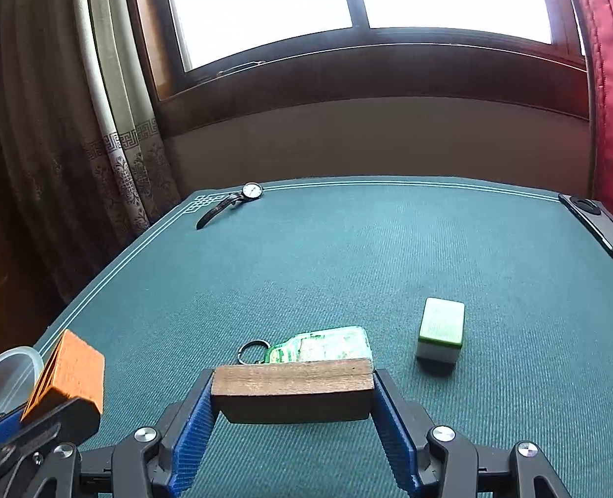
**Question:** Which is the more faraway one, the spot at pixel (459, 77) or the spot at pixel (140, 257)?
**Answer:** The spot at pixel (459, 77) sits farther back.

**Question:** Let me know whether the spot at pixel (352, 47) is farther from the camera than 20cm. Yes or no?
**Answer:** Yes.

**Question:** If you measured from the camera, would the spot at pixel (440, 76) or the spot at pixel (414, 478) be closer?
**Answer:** It looks like the spot at pixel (414, 478) is nearer.

